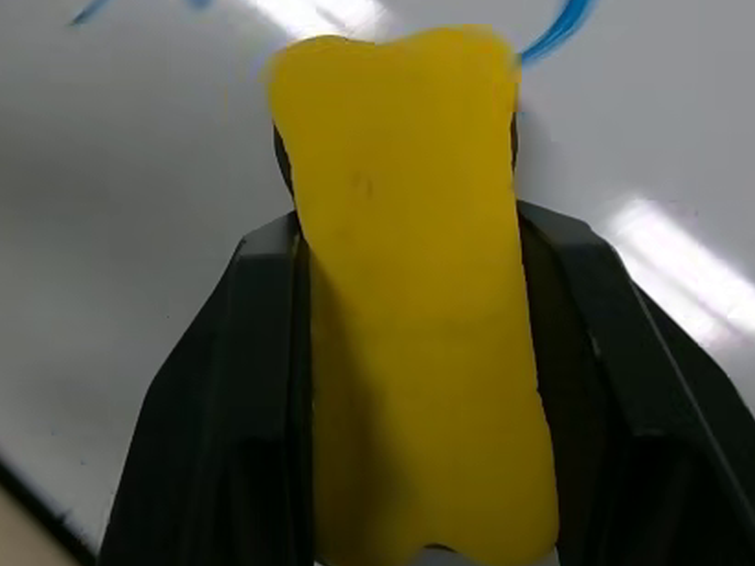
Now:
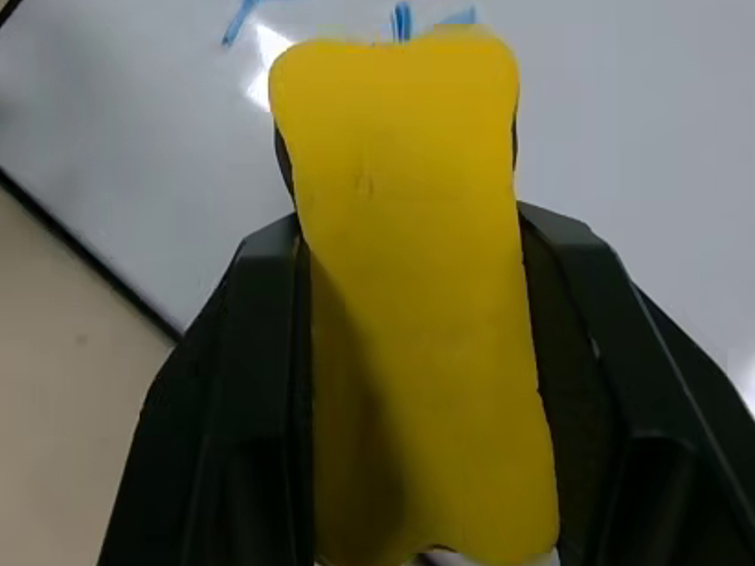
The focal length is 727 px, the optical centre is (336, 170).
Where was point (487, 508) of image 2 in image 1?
moved
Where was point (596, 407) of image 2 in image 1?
on the gripper
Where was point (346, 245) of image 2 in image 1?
moved
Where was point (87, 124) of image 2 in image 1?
out of view
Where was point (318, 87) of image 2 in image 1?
moved
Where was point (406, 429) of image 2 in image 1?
moved
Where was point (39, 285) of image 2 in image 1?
out of view
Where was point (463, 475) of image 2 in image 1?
moved
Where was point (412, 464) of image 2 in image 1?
moved
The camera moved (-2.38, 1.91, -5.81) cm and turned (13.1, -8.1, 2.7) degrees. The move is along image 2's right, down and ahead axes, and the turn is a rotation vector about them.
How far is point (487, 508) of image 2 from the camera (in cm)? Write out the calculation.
In image 1: it moved, so can't triangulate
Depth ≈ 7.8 cm
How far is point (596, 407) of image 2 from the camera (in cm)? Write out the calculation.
In image 1: it moves with the camera, so can't triangulate
Depth ≈ 6.8 cm
